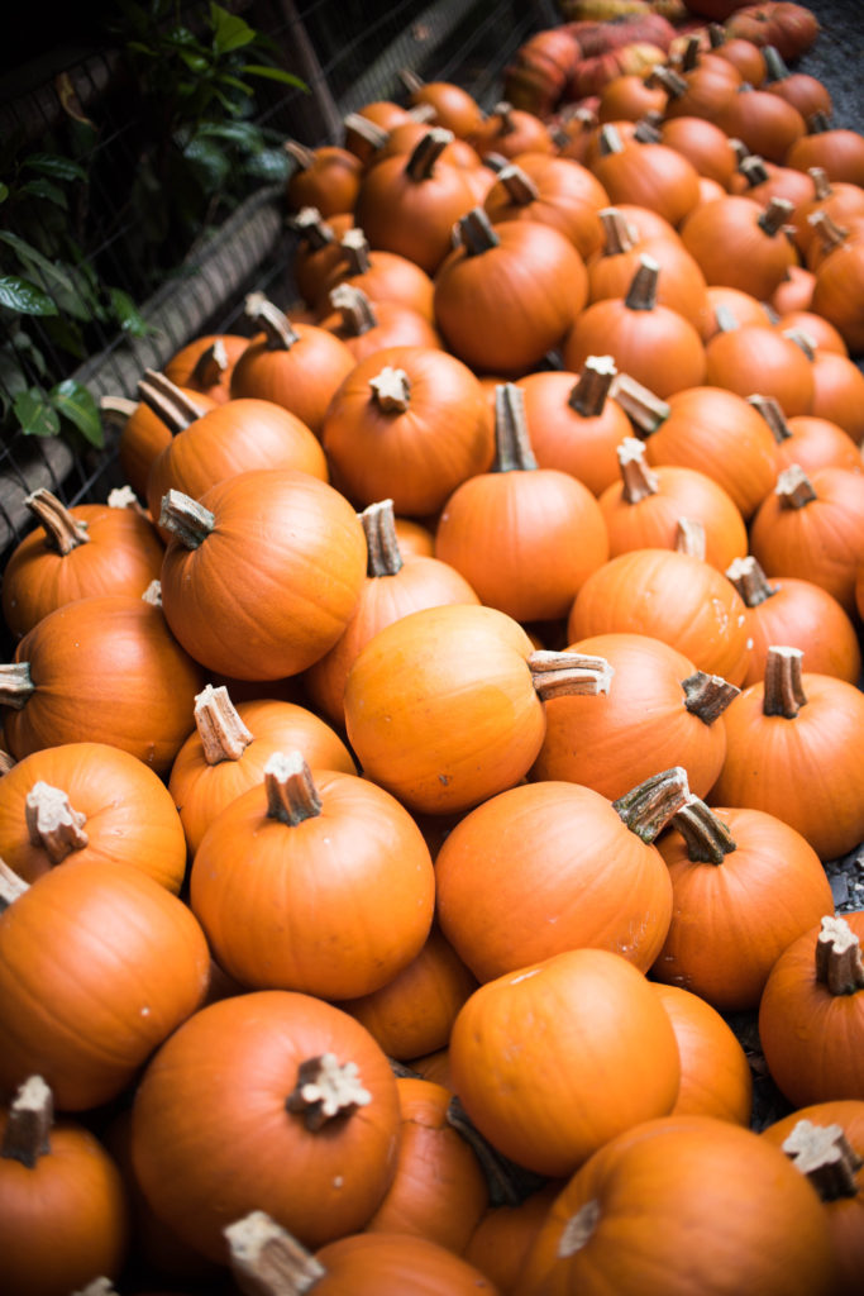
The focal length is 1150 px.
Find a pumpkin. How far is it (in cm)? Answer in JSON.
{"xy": [266, 1120], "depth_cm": 70.6}
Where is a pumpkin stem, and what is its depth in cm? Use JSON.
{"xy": [511, 432], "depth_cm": 118.9}
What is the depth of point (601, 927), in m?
0.85
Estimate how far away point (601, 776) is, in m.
0.97
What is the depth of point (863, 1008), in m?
0.83
